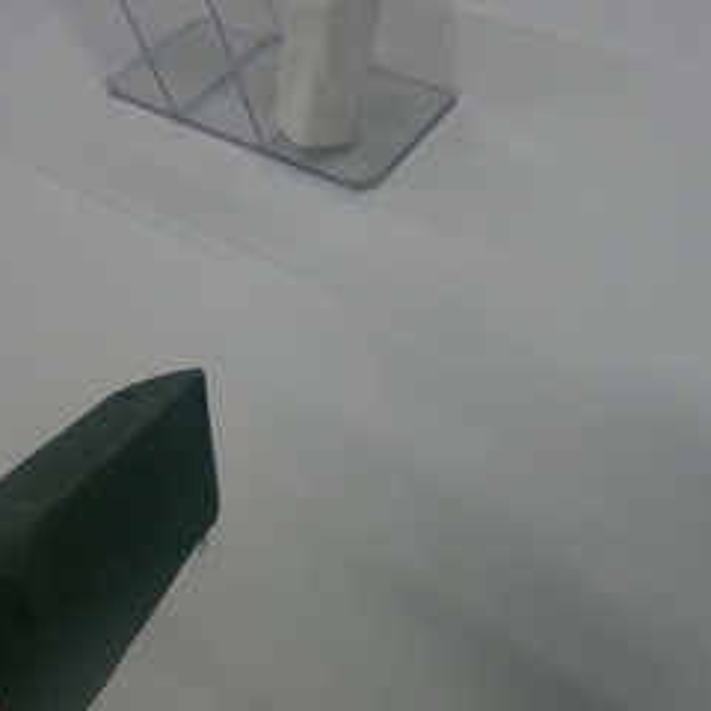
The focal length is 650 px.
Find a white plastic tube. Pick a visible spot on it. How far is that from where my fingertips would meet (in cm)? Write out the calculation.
Where the fingertips would meet: pixel (499, 392), depth ≈ 11.2 cm
White plastic tube: pixel (318, 51), depth ≈ 16.6 cm
Forward = object depth - fingertip depth = 16.6 - 11.2 = 5.4 cm
Right of the fingertips ≈ -4.3 cm
Down from the fingertips ≈ -8.5 cm
Total distance = sqrt(forward^2 + right^2 + down^2) = sqrt(5.4^2 + (-4.3)^2 + (-8.5)^2) = 10.9 cm
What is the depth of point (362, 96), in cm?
17.9
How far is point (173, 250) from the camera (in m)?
0.195
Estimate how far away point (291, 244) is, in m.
0.193
